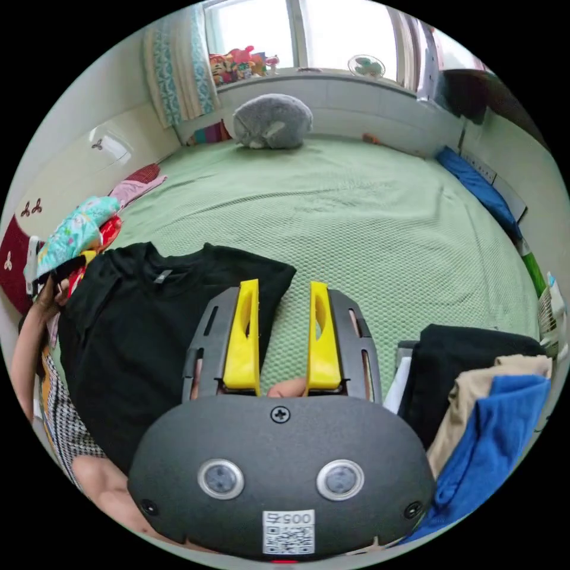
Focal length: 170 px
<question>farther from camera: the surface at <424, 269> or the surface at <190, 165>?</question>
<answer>surface at <190, 165></answer>
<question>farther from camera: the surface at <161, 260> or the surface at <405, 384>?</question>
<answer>surface at <161, 260></answer>
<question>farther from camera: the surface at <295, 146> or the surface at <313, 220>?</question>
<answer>surface at <295, 146></answer>
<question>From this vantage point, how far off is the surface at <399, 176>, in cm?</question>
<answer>46.2</answer>
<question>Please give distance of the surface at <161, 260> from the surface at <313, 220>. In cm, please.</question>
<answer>34.7</answer>
